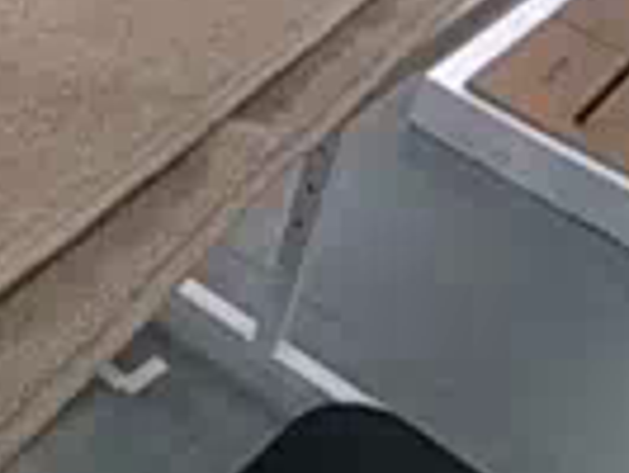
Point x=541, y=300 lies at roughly 1.59 metres from the camera.
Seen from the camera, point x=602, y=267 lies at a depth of 1.68 metres.
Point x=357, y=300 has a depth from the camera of 1.49 metres.
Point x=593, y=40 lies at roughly 2.03 metres from the camera.
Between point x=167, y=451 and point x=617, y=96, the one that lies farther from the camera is point x=617, y=96.
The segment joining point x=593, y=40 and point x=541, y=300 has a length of 0.68 metres.
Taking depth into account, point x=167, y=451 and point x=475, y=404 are 0.44 metres apart.
